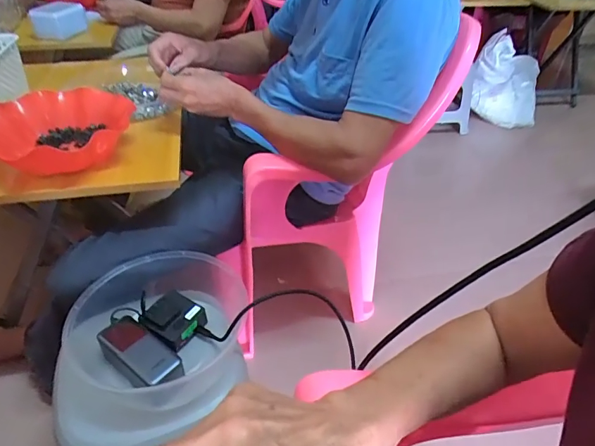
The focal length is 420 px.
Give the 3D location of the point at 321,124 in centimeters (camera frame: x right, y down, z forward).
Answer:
(3.8, -15.5, 66.0)

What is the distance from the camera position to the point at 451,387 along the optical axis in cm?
31.0

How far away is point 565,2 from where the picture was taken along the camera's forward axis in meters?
2.22

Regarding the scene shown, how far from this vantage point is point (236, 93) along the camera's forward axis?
0.68 metres

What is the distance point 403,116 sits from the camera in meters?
0.66

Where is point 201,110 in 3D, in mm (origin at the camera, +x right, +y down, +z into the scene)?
(-167, -196, 726)

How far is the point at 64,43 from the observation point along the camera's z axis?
1.28 m

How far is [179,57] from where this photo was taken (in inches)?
29.57

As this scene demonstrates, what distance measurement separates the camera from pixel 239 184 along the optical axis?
739mm

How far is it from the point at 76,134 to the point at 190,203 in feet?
0.78

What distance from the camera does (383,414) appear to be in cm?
25.6

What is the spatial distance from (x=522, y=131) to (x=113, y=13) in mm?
1790

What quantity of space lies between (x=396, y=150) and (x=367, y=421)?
0.53 meters

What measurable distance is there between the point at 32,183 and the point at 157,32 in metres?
0.94

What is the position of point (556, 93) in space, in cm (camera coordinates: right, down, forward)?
(140.2, -70.3, 225.0)

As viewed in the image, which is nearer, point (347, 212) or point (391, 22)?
point (391, 22)

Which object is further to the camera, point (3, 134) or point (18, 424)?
point (18, 424)

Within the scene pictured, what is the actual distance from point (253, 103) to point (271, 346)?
0.59m

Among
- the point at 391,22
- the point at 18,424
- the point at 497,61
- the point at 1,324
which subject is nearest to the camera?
the point at 391,22

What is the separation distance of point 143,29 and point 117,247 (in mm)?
1069

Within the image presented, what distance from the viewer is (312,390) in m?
0.38

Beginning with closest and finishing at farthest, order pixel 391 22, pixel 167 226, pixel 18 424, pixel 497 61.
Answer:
pixel 391 22 < pixel 167 226 < pixel 18 424 < pixel 497 61

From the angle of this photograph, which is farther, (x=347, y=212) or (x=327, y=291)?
(x=327, y=291)
